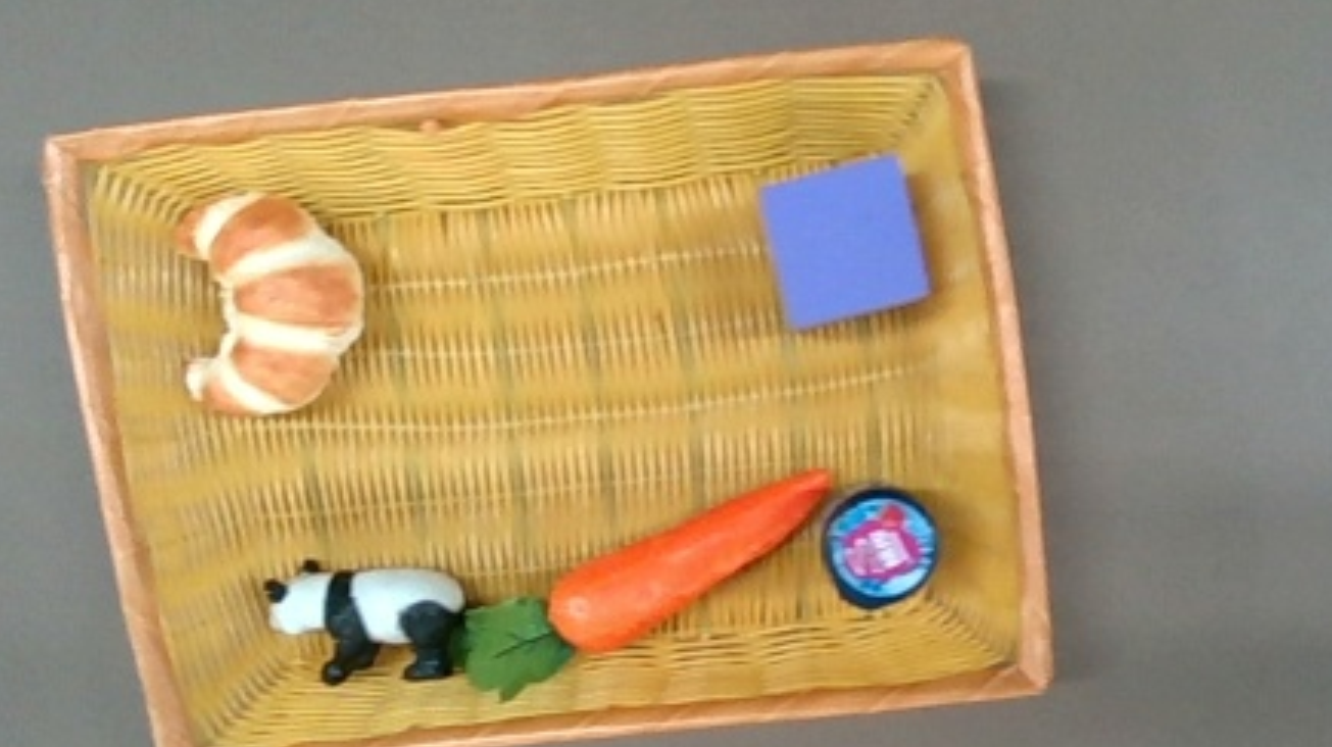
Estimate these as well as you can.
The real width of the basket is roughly 27.9 cm.
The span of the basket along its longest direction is 39.7 cm.
